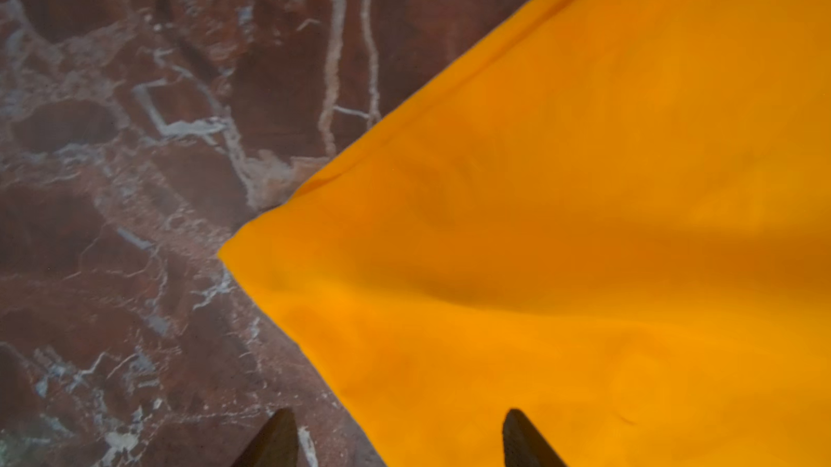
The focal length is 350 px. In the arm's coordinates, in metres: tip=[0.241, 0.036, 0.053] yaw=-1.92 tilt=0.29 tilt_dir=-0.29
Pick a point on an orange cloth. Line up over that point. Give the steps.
Orange cloth: pixel (608, 245)
Where the gripper would land: (401, 349)
Gap right in the image ≈ 0.074 m
Gap up in the image ≈ 0.040 m
Image right, in the arm's axes = (cos(yaw), sin(yaw)) = (cos(-1.92), sin(-1.92)) = (-0.342, -0.940)
Image up, in the arm's axes = (-sin(yaw), cos(yaw)) = (0.940, -0.342)
Move = gap right × image right + gap up × image up = 0.074 × (-0.342, -0.940) + 0.040 × (0.940, -0.342) = (0.012, -0.083) m
New position = tip + move = (0.241, 0.036) + (0.012, -0.083) = (0.253, -0.047) m
Distance to move = √(0.012² + (-0.083)²) = 0.084 m
Lined up before the move (within 0.02 m)? 0.084 ≥ 0.02, so no
